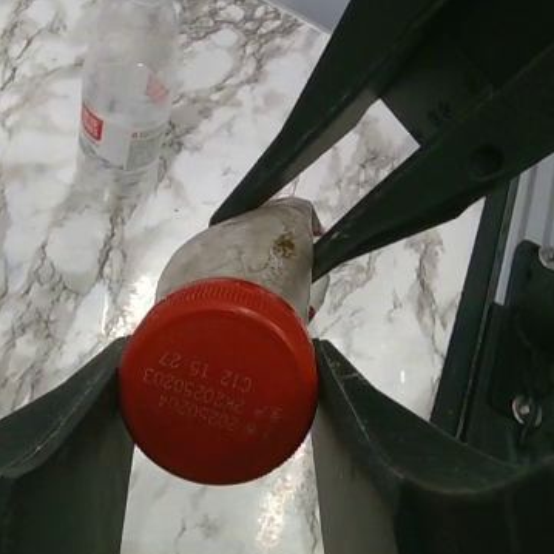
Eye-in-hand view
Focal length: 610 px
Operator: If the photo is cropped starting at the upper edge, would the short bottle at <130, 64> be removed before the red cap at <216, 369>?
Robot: Yes.
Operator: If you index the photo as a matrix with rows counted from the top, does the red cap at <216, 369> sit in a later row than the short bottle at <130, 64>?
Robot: Yes.
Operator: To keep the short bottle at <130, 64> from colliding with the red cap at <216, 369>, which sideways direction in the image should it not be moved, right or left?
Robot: Right.
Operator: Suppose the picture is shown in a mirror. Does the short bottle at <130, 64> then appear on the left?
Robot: No.
